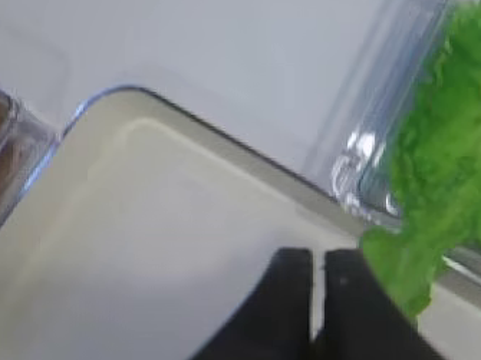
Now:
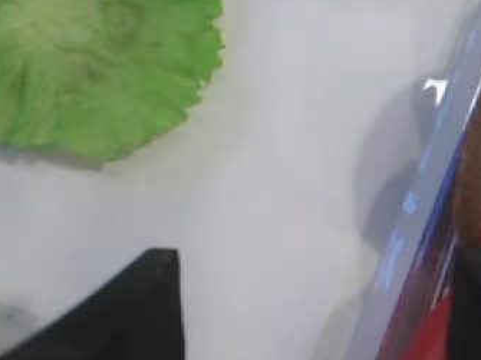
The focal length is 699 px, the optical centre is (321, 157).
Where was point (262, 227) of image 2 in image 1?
out of view
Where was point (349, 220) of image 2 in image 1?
out of view
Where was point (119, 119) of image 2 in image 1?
out of view
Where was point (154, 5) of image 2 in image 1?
out of view
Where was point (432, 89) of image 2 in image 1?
out of view
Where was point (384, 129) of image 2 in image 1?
out of view
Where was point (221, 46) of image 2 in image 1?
out of view
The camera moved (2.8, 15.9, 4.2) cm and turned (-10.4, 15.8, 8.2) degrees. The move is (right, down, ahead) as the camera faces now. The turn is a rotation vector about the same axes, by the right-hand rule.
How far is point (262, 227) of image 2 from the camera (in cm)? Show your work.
Same point in image 1: out of view, so can't triangulate
Depth ≈ 28.7 cm
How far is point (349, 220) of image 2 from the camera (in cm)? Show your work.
Same point in image 1: out of view, so can't triangulate
Depth ≈ 29.0 cm
